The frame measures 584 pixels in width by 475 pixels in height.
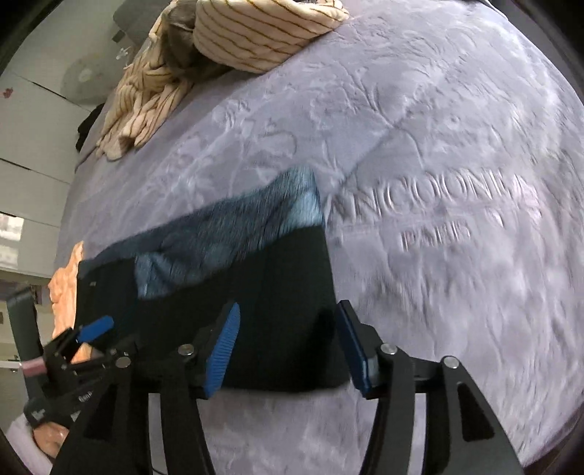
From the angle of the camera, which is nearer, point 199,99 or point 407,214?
point 407,214

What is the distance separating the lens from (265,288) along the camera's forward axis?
15.3cm

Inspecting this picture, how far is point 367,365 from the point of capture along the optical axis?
0.07 metres

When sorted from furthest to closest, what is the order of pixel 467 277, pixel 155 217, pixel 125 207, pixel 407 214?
pixel 125 207 → pixel 155 217 → pixel 407 214 → pixel 467 277

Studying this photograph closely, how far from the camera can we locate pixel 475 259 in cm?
12.1

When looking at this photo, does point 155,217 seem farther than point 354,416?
Yes

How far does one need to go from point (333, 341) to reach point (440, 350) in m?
0.08

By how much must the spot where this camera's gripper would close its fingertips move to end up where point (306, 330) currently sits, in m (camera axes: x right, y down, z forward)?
(0.011, 0.014, 0.003)

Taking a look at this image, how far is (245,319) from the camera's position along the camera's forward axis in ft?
0.50

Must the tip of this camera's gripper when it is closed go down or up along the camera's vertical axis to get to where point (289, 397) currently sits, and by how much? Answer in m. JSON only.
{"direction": "down", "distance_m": 0.078}

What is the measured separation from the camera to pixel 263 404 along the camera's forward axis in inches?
6.08

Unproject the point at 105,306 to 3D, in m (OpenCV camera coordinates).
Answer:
(-0.322, 0.100, 0.292)

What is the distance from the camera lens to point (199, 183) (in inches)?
9.44

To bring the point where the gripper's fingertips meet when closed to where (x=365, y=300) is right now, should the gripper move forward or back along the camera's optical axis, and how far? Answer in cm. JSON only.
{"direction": "forward", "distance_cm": 2.9}

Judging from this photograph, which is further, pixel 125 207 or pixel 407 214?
pixel 125 207

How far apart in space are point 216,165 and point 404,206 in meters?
0.20

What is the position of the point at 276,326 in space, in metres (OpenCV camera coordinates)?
(-0.006, 0.049, 0.140)

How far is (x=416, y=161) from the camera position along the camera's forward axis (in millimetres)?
152

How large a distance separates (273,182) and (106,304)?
360 millimetres

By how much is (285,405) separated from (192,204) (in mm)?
226

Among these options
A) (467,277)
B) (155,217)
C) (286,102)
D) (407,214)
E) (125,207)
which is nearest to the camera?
(467,277)

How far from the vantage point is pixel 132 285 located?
26.0cm

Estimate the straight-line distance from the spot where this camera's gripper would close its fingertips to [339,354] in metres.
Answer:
0.04

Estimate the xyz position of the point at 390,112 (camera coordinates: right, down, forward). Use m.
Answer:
(0.096, -0.127, 0.163)

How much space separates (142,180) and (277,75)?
275 millimetres

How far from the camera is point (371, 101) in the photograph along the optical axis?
16.6 cm

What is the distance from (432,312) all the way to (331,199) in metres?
0.12
